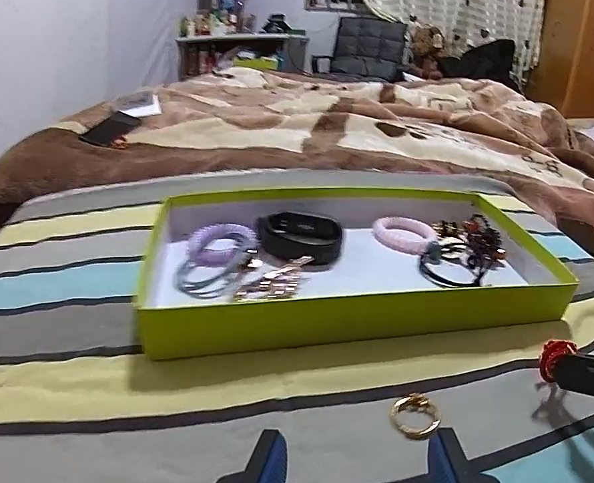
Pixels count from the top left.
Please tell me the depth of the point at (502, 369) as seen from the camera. about 20.3 cm
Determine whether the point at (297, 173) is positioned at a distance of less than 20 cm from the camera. no
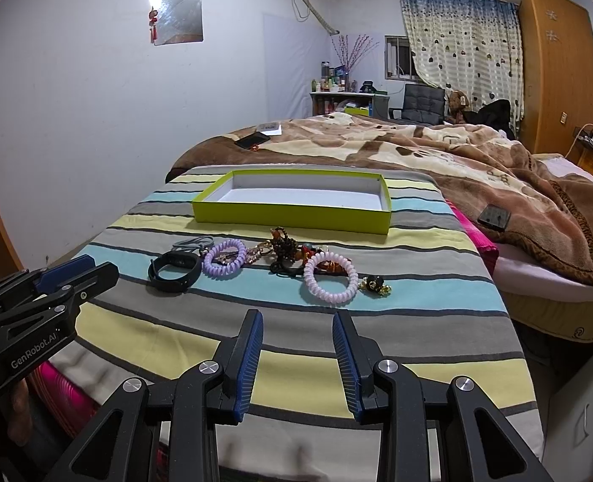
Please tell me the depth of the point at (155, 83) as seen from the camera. about 126.4 cm
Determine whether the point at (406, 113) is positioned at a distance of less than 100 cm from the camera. no
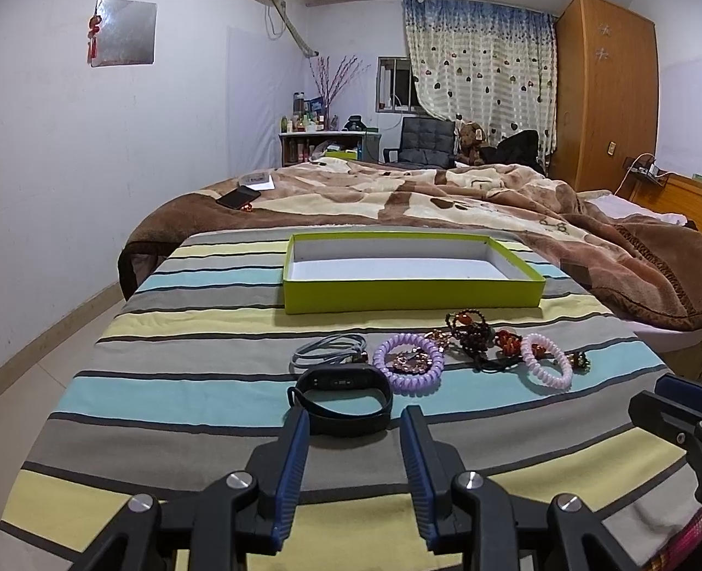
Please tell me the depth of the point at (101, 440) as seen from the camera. about 15.9 cm
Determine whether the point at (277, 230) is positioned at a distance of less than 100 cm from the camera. yes
